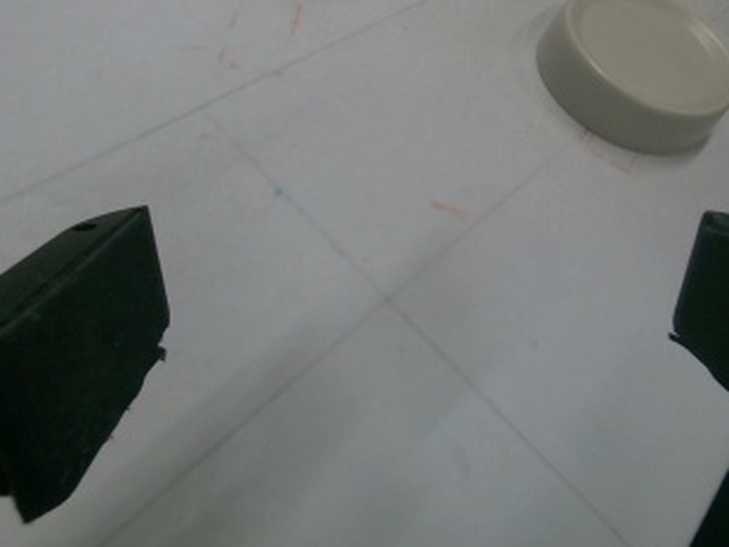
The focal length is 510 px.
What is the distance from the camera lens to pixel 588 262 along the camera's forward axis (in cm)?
17.4

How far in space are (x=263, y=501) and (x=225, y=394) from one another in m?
0.027

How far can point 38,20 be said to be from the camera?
0.587ft

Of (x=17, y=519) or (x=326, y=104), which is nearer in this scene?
(x=17, y=519)

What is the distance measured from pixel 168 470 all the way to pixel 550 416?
4.04 inches

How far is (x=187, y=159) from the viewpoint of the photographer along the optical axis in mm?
163

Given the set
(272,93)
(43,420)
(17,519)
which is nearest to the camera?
(43,420)

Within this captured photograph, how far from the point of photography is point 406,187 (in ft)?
0.571

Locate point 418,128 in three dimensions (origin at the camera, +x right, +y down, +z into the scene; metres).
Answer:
(0.020, -0.053, 0.187)

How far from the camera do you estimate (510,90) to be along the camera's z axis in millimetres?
207

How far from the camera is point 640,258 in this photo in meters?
0.179

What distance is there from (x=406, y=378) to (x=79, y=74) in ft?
0.477

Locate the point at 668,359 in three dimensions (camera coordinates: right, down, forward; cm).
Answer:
(10.0, 2.8, 16.2)

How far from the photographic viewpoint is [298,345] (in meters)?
0.141

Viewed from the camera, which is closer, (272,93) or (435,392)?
(435,392)

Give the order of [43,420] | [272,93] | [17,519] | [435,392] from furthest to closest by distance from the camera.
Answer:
[272,93] → [435,392] → [17,519] → [43,420]

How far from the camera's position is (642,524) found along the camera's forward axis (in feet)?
0.443

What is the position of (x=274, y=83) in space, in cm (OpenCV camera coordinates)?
(-3.2, -6.8, 18.5)

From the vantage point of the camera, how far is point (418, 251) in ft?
0.533

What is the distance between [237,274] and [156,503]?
0.200 feet

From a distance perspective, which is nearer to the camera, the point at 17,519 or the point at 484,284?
the point at 17,519

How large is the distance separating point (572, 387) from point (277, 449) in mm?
87
